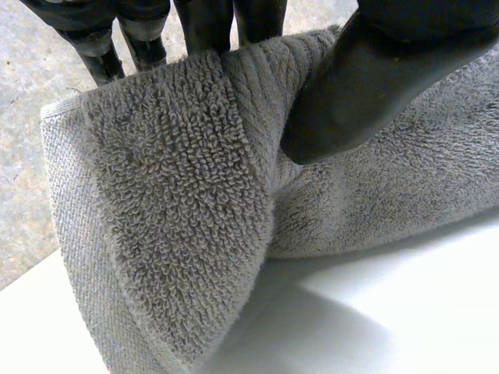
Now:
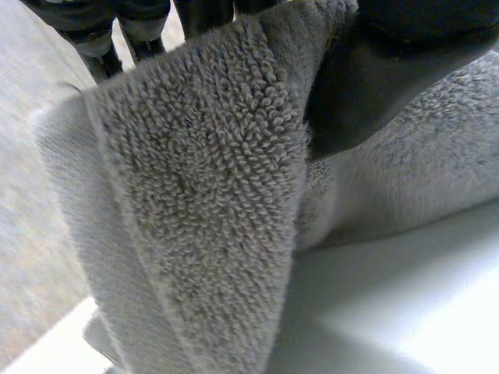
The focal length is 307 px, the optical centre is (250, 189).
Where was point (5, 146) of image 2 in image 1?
out of view
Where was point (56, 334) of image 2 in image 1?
[47, 263]
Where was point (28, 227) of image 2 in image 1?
[22, 168]
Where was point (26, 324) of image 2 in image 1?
[21, 252]
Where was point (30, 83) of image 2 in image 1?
[22, 28]
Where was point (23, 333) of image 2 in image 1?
[18, 259]
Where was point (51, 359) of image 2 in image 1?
[42, 281]
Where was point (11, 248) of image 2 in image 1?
[6, 185]
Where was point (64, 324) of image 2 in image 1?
[54, 255]
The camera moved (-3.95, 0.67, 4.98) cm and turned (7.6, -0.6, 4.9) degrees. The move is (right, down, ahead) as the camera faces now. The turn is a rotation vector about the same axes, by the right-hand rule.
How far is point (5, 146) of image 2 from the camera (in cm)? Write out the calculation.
Same point in image 1: out of view, so can't triangulate
Depth ≈ 49.5 cm
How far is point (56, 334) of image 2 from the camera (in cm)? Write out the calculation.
Same point in image 1: (47, 263)
Lens distortion: small
Corrected for the turn = (47, 263) rotated by (-7.6, 0.6, -4.9) degrees = (51, 325)
Parallax in y = 325 - 334 = -9 px, too small to triangulate
Depth ≈ 47.3 cm
